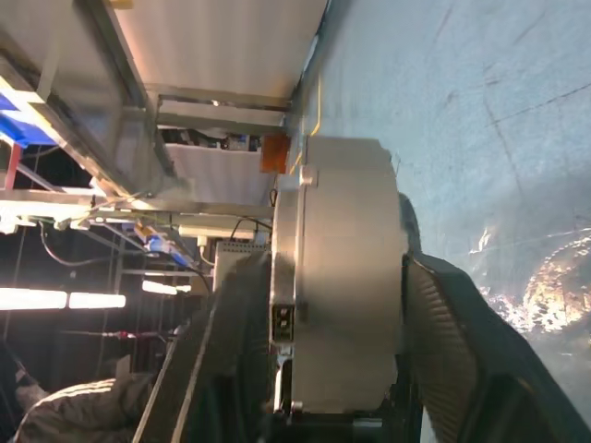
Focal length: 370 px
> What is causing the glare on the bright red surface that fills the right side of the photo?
The surface on the right is light blue, not red, and its glare looks like reflected light from bright lamps.
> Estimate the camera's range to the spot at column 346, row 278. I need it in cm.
approx. 8.6 cm
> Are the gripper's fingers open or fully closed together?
They are at least partly open, with a clear gap between them.
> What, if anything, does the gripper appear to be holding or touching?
It appears to be holding a grey, box-like object between its dark fingers.
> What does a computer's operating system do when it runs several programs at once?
It shares the processor's time and the memory among the programs.
